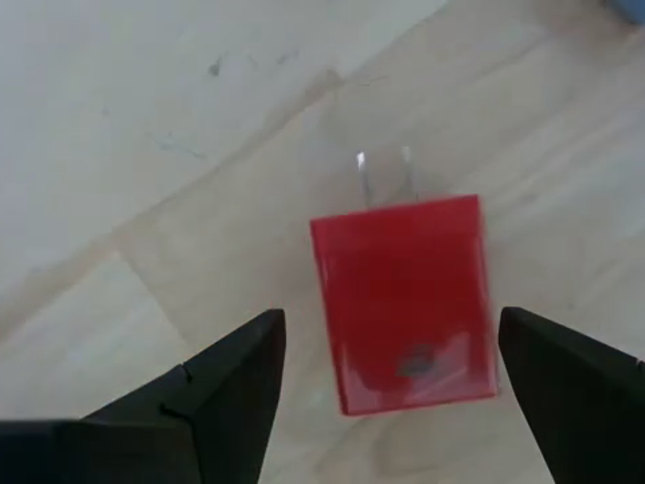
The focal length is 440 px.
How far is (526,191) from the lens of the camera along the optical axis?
13.2 cm

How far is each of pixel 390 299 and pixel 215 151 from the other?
74mm

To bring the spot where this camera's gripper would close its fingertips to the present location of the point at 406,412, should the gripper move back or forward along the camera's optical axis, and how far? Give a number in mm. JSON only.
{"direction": "forward", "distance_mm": 37}

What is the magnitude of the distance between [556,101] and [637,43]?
28 mm

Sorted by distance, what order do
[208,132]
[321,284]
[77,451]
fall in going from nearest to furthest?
[77,451] → [321,284] → [208,132]

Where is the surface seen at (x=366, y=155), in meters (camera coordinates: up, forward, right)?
(0.027, 0.137, 0.014)

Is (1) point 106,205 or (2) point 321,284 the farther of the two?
(1) point 106,205

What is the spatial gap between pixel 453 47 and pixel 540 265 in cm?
7.3

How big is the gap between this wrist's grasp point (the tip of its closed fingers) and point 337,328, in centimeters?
1.7

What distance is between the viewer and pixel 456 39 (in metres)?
0.130

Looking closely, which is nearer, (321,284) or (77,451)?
(77,451)

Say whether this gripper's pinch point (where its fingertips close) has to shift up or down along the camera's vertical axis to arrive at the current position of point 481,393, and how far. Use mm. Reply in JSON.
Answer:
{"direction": "down", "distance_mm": 21}

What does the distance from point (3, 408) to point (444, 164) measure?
17.8 centimetres

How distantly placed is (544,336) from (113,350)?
139 millimetres

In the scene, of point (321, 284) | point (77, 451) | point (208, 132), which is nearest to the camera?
point (77, 451)

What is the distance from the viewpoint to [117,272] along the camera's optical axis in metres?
0.152

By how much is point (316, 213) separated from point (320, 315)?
34 mm

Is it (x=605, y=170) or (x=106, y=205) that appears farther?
(x=106, y=205)

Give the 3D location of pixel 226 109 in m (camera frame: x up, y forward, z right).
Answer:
(0.042, 0.141, -0.030)

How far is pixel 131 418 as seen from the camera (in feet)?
0.192

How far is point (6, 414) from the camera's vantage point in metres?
0.164

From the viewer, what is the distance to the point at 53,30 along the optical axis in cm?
14.6

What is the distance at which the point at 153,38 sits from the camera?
14.2 centimetres

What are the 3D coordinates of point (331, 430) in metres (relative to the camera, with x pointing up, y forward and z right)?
(-0.065, 0.149, 0.003)

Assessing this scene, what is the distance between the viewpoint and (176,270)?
15.0cm

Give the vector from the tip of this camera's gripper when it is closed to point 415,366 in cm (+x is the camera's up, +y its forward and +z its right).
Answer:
(-1.3, 0.7, 0.8)

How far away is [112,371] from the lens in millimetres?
157
